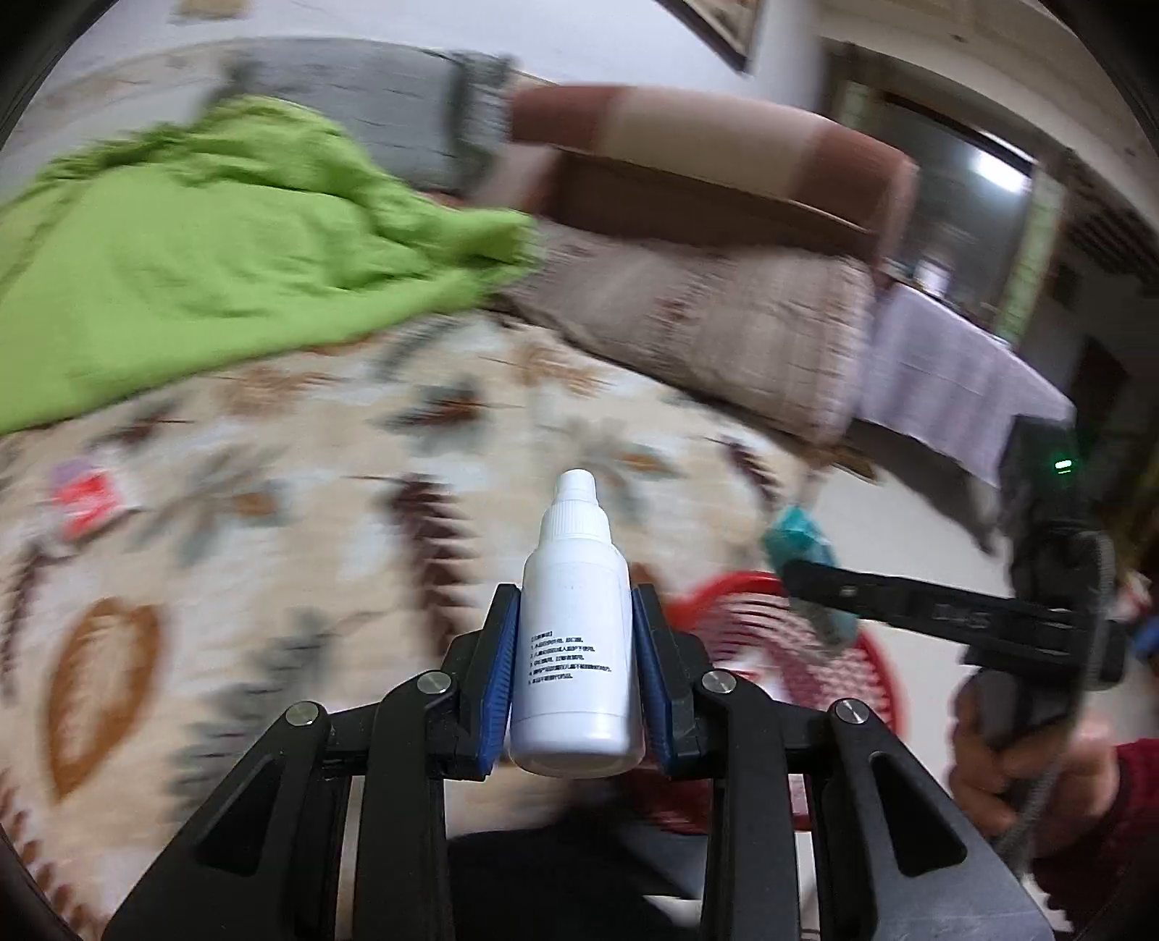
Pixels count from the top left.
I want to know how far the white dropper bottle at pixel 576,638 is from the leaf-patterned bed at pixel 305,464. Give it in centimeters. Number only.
33.7
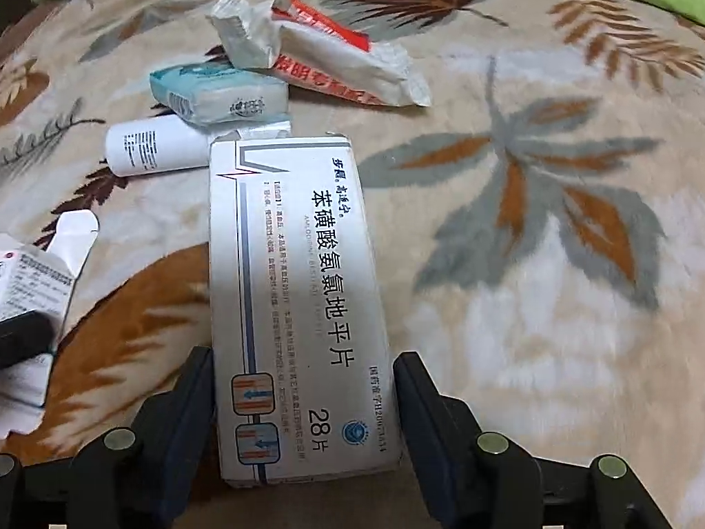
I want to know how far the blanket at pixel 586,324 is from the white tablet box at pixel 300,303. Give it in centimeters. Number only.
10.7
